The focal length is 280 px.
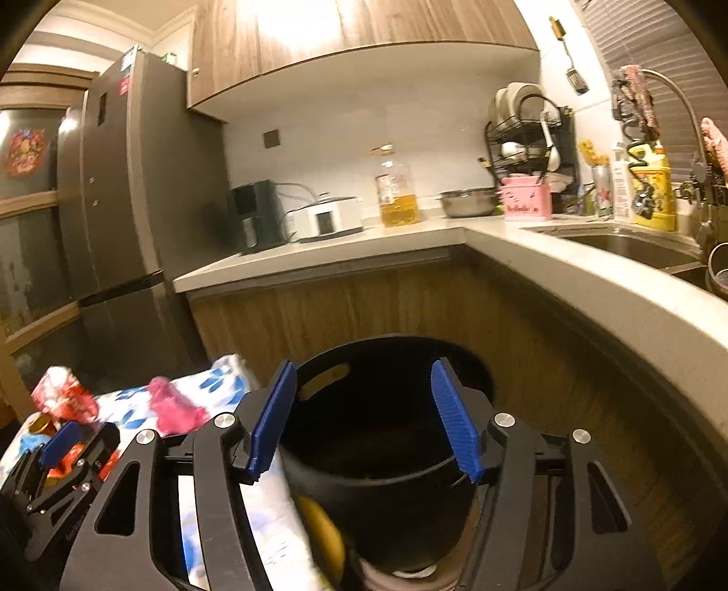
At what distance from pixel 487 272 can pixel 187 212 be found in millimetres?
1085

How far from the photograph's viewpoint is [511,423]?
0.232 feet

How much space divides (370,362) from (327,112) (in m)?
1.260

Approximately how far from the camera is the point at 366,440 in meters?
0.365

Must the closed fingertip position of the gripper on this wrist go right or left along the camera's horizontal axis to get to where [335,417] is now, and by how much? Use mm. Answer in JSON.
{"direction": "left", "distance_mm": 37}

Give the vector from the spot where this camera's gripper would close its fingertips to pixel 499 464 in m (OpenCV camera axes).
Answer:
(0.036, 0.009, -0.069)

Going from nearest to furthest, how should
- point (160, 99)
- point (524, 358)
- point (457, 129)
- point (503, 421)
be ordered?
1. point (503, 421)
2. point (524, 358)
3. point (160, 99)
4. point (457, 129)

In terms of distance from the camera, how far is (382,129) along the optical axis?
1.148 m

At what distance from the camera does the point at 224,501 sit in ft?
0.150

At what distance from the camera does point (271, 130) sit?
1177mm

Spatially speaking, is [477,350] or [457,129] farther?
[457,129]

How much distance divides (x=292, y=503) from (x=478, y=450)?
0.809ft

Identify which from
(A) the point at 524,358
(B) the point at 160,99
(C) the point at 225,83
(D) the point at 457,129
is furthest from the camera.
(D) the point at 457,129

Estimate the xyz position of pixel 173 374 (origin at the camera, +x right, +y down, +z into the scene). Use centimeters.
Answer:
(-69.5, 28.5, 83.8)

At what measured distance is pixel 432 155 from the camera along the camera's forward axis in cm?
117.0

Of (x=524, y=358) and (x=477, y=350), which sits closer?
(x=524, y=358)

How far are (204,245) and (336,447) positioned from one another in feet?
3.399

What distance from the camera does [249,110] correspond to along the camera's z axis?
1100mm

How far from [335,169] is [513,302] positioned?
1.037 meters

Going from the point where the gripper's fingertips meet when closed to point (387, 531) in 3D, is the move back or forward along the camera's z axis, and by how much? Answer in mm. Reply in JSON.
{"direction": "forward", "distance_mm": 53}

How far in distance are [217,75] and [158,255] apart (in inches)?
31.15

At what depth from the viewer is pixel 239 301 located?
33.91 inches

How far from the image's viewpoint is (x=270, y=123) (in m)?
1.165

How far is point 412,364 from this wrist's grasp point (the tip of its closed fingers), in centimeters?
23.5

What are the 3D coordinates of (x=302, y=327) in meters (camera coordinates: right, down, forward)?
(-0.187, 0.095, 0.868)

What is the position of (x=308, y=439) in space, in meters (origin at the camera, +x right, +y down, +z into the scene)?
(-0.066, 0.175, 0.310)

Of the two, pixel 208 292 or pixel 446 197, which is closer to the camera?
pixel 208 292
